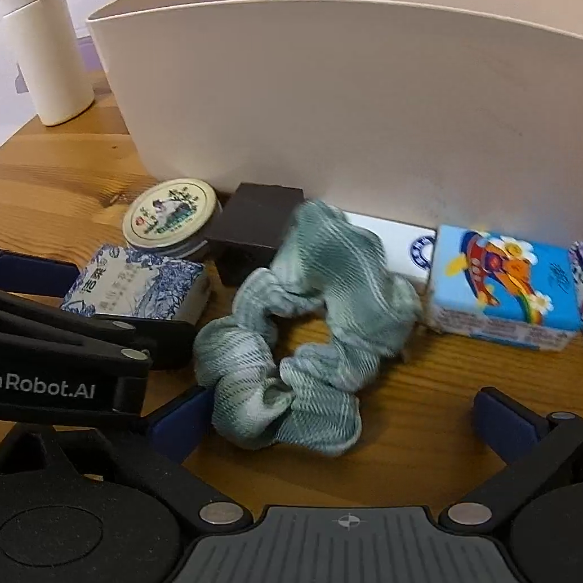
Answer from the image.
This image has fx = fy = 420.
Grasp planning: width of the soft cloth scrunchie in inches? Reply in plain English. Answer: The true width of the soft cloth scrunchie is 3.3 inches.
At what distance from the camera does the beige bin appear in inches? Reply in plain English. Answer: The distance from the camera to the beige bin comes out to 5.5 inches.
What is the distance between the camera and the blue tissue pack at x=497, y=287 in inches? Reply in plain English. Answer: The depth of the blue tissue pack at x=497, y=287 is 6.5 inches.
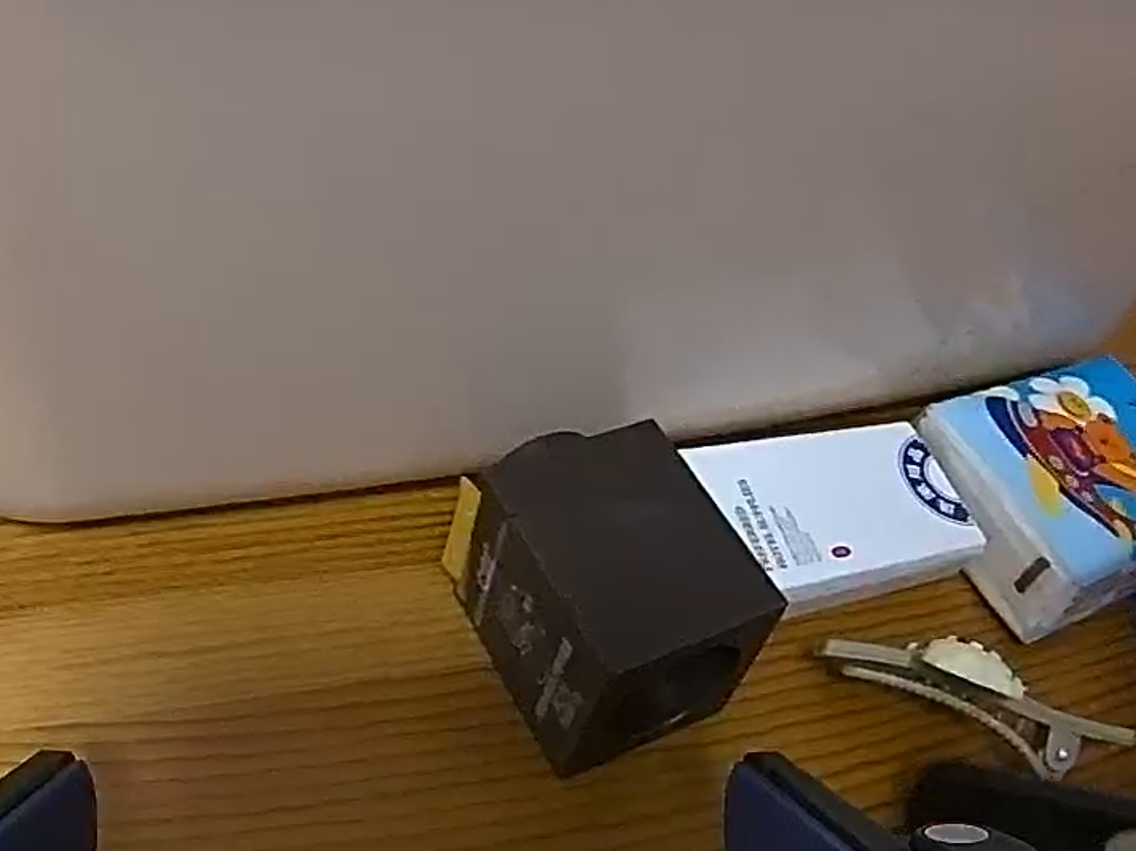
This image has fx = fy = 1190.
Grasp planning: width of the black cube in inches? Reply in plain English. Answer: The true width of the black cube is 1.6 inches.
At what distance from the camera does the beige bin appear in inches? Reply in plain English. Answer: The distance from the camera to the beige bin comes out to 4.8 inches.
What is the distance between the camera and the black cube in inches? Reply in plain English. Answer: The depth of the black cube is 6.5 inches.
